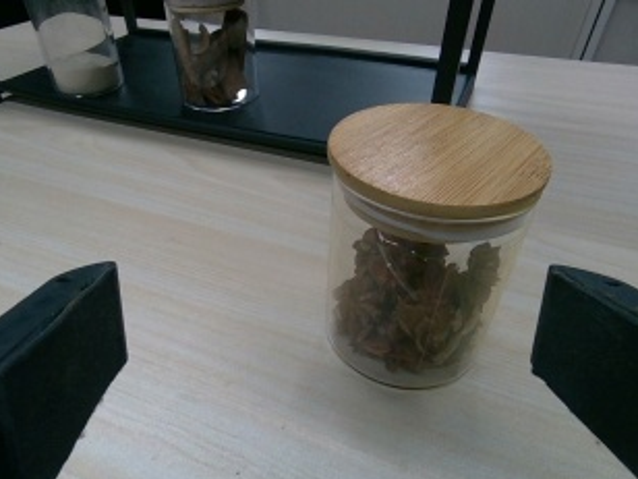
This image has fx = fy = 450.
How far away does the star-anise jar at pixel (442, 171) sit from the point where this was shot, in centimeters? Its depth is about 12.9 cm.
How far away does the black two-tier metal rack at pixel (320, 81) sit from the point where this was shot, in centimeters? Its depth is about 39.9 cm.
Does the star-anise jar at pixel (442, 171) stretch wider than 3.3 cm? yes
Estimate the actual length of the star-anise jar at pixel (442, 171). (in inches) About 4.0 in, I think.
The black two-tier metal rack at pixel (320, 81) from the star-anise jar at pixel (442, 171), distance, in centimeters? Approximately 29.9 cm.
